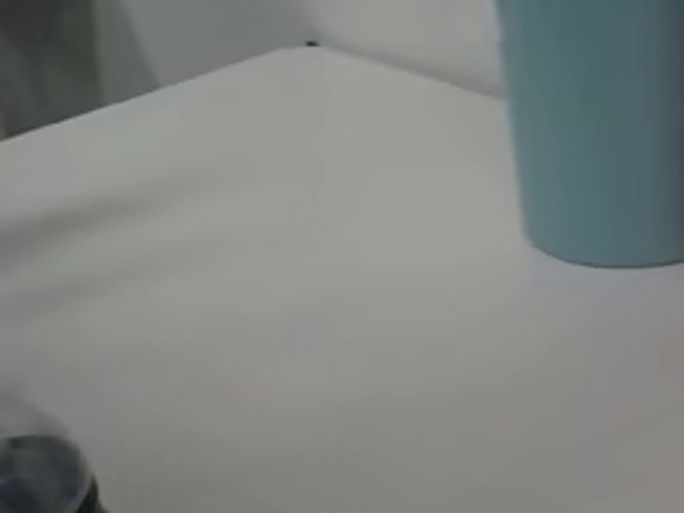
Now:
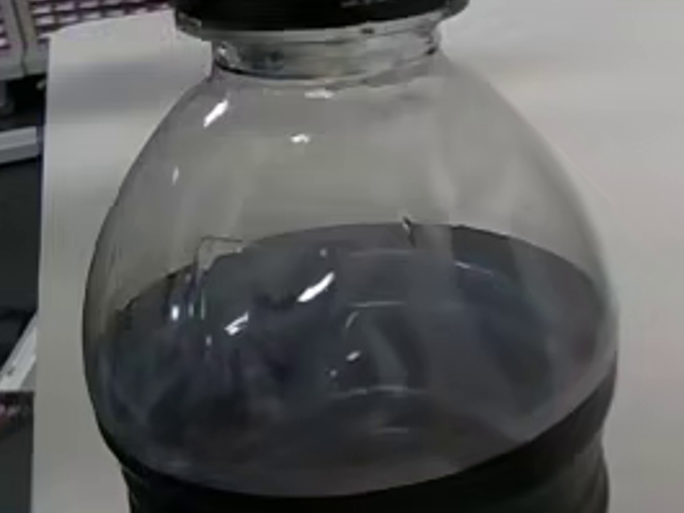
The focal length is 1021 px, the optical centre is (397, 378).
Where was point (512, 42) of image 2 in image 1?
[153, 177]
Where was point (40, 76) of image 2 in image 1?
out of view
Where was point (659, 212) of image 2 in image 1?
[258, 315]
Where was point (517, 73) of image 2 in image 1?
[157, 208]
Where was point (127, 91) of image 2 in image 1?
out of view
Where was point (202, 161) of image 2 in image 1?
out of view
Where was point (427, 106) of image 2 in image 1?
out of view
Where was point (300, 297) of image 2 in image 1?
out of view
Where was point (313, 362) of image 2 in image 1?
out of view
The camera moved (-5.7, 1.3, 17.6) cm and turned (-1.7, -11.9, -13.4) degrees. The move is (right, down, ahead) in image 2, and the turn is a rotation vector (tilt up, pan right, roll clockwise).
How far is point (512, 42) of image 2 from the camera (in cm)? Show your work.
Match in image 1: (153, 177)
Lens distortion: small
With the camera's turn undone = (153, 177) rotated by (1.7, 11.9, 13.4) degrees = (422, 124)
Shift in x = 422 - 512 = -90 px
Pixels from centre = 422 - 397 = 25 px
Depth = (focal length * move right - pixels from centre * move ahead) / shift = (1021 * (-5.7) - 25 * 17.6) / (-90) = (-5819.7 - 440) / (-90) = -6259.7 / (-90) = 69.6 cm
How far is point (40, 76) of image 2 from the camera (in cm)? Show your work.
Match in image 1: out of view, so can't triangulate
Depth: about 345.1 cm
